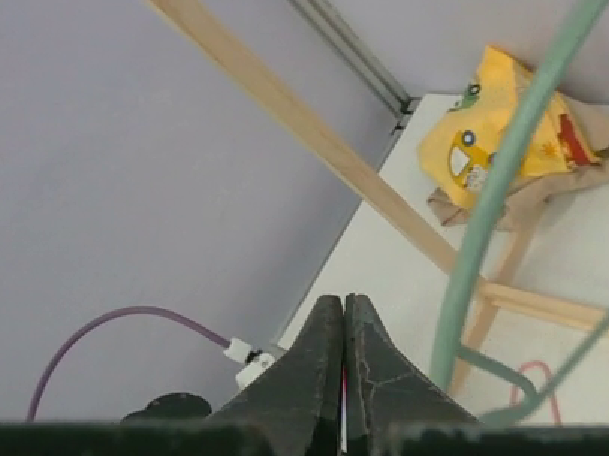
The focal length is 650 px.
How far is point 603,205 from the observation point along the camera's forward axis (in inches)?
27.31

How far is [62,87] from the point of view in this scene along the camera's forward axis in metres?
0.780

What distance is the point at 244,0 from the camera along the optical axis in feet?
2.904

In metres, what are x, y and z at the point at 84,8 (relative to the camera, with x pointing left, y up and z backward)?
(0.255, 0.257, -0.775)

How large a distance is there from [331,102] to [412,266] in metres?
0.309

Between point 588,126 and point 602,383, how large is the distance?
280 millimetres

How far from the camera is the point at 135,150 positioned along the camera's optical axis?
0.847 m

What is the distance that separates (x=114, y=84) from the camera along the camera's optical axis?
81.3cm

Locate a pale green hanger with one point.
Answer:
(488, 195)

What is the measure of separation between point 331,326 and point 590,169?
661 mm

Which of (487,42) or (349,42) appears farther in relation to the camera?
(349,42)

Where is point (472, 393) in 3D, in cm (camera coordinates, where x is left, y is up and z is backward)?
(-18.2, -18.0, -68.8)

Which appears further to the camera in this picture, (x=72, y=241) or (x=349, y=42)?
(x=349, y=42)

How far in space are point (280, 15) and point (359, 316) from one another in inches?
33.77

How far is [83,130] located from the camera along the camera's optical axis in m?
0.805

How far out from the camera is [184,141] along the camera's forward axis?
2.889 feet

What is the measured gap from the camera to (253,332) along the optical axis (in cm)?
101.1

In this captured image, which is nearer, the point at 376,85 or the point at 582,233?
the point at 582,233
